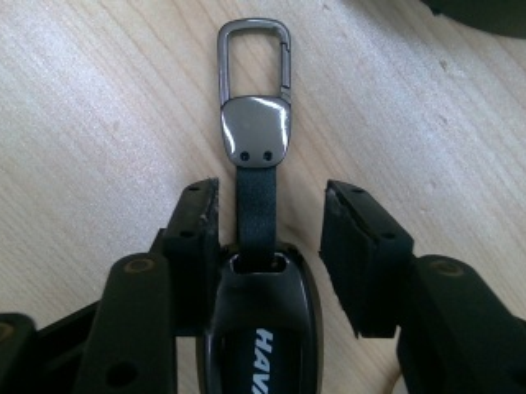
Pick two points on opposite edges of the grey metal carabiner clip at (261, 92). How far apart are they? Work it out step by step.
Real size ≈ 2.1 cm
Edges: (221, 92), (290, 92)
Apparent size = 290 - 221 = 69 px
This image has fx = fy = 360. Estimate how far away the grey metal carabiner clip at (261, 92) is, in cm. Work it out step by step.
Distance from the camera = focal length * real size / apparent size = 360 * 2.1 / 69 = 11.0 cm
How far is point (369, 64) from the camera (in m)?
0.11
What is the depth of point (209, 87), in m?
0.11
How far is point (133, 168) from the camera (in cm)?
11.5
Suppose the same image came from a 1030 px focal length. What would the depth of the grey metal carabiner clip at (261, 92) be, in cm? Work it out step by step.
Distance from the camera = focal length * real size / apparent size = 1030 * 2.1 / 69 = 31.3 cm
